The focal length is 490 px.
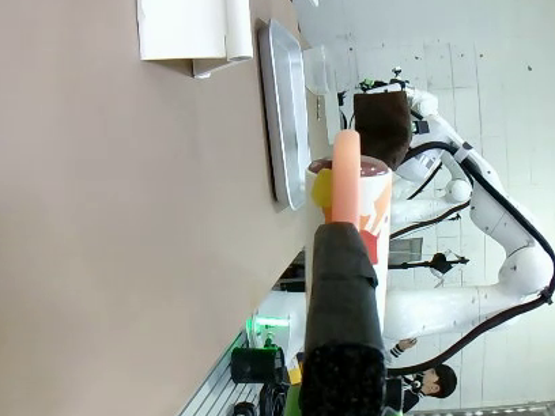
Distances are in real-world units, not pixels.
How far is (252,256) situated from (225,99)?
23.2cm

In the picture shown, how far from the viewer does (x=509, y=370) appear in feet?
13.08

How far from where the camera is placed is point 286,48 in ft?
3.46

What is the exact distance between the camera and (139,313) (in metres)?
0.40

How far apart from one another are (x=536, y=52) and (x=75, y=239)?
419.7cm

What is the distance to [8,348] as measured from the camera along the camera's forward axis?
249mm

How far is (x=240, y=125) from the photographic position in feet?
2.37

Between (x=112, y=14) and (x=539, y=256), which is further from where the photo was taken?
(x=539, y=256)

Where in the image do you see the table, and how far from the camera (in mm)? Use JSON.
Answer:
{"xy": [44, 258], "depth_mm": 292}

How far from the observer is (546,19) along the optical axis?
351.2 cm

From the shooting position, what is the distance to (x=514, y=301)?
1.04 meters

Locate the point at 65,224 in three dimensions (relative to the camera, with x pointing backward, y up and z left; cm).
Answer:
(-31.8, -0.9, 14.5)

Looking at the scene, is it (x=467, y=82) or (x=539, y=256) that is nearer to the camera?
(x=539, y=256)

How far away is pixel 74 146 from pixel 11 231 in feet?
0.29

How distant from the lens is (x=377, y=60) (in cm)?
401.7

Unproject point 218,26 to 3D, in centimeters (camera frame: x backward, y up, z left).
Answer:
(-46.3, 17.9, 5.9)

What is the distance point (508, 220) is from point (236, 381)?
73.7 cm

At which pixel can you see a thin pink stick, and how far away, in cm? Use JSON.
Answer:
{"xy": [344, 173], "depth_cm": 18.9}

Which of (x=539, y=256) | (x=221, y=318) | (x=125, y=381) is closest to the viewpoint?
(x=125, y=381)
